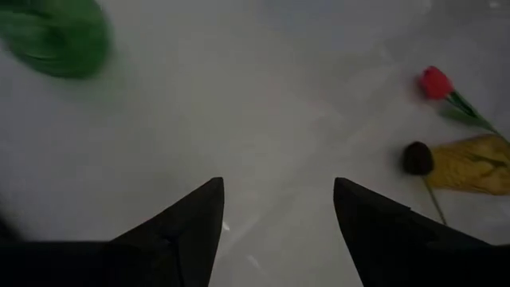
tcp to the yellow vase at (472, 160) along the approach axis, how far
17.5 centimeters
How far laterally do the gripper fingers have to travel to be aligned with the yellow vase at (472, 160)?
23.7 centimeters to the right
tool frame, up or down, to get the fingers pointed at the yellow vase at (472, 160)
down
